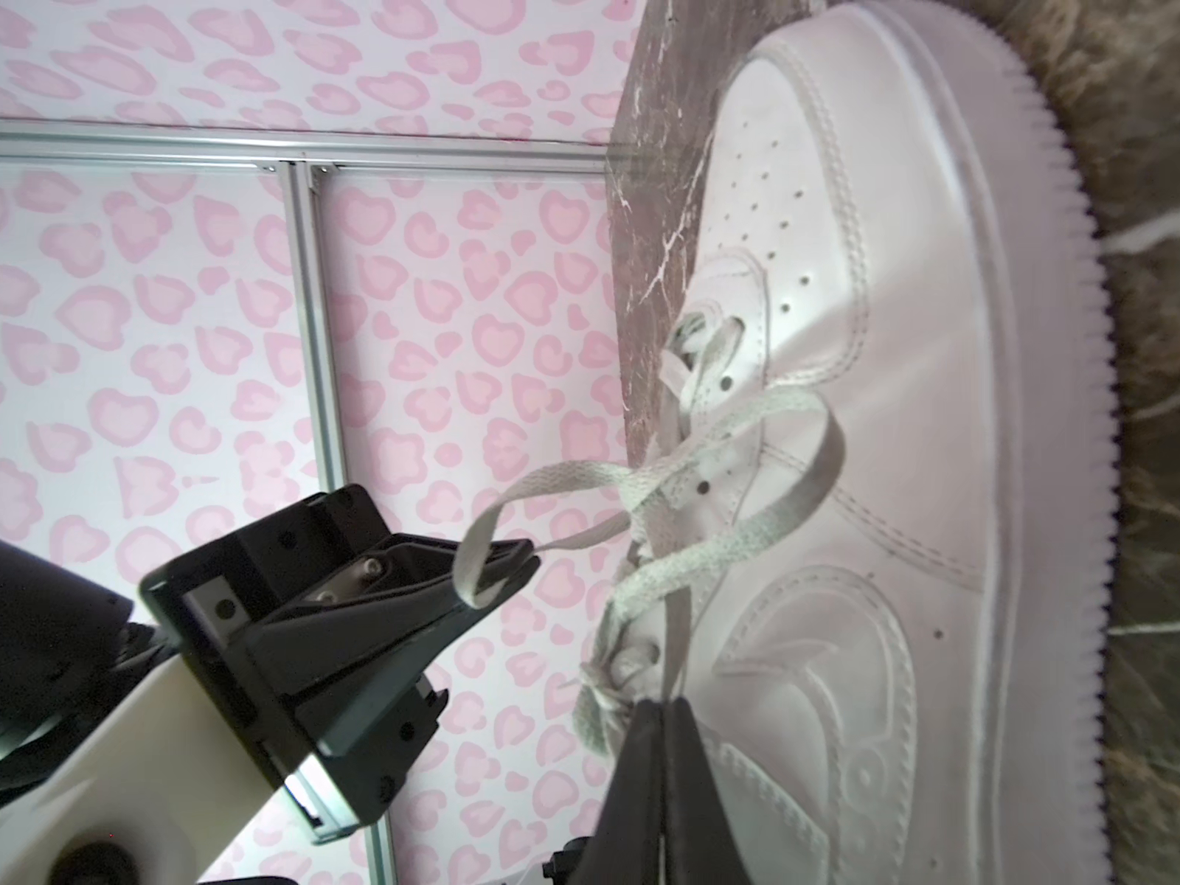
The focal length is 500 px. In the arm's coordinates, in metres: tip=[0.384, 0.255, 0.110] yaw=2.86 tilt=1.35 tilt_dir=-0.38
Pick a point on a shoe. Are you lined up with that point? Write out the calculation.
Shoe: pixel (867, 499)
Going straight down, the gripper lands at: (782, 700)
Gap right in the image ≈ -0.014 m, after correcting for the viewing angle (in raw pixels, the point is right of the landing spot)
Gap up in the image ≈ 0.033 m
Image right, in the arm's axes = (cos(yaw), sin(yaw)) = (cos(2.86), sin(2.86)) = (-0.961, 0.278)
Image up, in the arm's axes = (-sin(yaw), cos(yaw)) = (-0.278, -0.961)
Move = gap right × image right + gap up × image up = -0.014 × (-0.961, 0.278) + 0.033 × (-0.278, -0.961) = (0.004, -0.036) m
New position = tip + move = (0.384, 0.255) + (0.004, -0.036) = (0.388, 0.219) m
Length of the move = √(0.004² + (-0.036)²) = 0.036 m
Lined up (within 0.02 m)? 0.036 ≥ 0.02, so no
